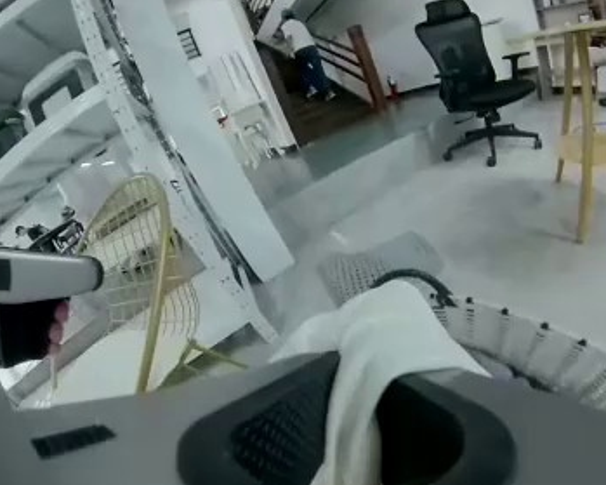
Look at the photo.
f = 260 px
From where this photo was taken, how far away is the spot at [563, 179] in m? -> ~0.89 m
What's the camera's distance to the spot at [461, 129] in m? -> ~1.78 m
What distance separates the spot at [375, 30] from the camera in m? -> ~3.98 m
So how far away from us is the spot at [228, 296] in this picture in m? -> ~1.16 m
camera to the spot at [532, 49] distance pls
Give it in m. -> ~1.91 m
